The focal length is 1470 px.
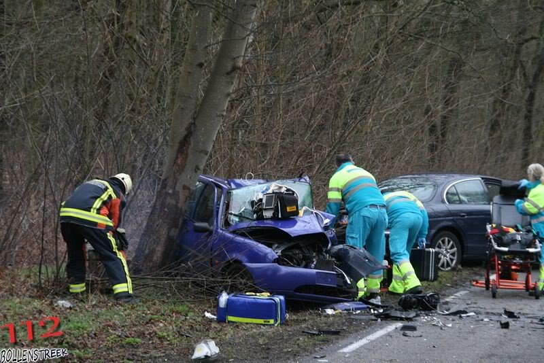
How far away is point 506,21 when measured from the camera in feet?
158

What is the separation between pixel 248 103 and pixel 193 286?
31.2 ft

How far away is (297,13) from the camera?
2991 centimetres

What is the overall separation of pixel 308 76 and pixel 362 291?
342 inches

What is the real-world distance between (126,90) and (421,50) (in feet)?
51.1

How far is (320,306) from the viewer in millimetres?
19140

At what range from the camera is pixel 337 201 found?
20.8 meters

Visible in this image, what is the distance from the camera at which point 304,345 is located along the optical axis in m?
14.7

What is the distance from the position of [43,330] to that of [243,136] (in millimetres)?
14628

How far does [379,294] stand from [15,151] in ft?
26.2

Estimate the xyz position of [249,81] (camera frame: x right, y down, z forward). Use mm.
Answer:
(-436, -1981, 28985)

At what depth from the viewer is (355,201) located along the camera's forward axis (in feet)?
68.3

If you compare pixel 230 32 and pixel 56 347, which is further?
pixel 230 32

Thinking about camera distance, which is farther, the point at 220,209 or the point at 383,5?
the point at 383,5

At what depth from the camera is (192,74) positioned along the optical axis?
2080 cm

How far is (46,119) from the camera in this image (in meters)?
24.4

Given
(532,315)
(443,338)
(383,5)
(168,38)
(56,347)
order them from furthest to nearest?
(383,5) > (168,38) > (532,315) > (443,338) > (56,347)

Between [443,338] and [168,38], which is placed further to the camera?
[168,38]

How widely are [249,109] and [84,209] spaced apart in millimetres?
11524

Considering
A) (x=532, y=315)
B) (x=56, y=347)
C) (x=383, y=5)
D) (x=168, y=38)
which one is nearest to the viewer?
(x=56, y=347)

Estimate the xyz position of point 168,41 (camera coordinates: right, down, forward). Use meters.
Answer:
(-2.07, -2.79, 29.36)

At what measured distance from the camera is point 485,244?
27.3m

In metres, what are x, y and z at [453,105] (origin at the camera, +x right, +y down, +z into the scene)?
(5.59, -2.34, 45.29)
